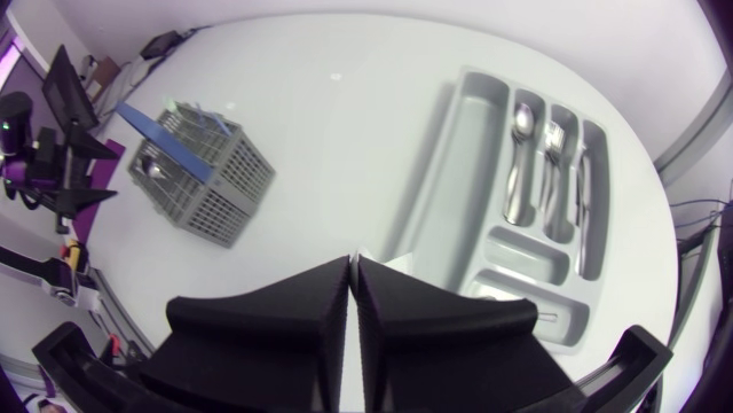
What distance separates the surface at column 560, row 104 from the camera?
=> 30.3 cm from the camera.
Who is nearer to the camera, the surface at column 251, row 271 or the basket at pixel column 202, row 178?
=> The basket at pixel column 202, row 178 is closer to the camera.
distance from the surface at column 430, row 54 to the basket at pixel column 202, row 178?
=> Approximately 46.4 cm.
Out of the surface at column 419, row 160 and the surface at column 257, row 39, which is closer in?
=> Going with the surface at column 419, row 160.
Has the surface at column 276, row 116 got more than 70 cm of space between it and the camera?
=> no
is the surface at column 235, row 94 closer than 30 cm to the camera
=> no
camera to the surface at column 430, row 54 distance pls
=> I'd estimate 45.9 cm.
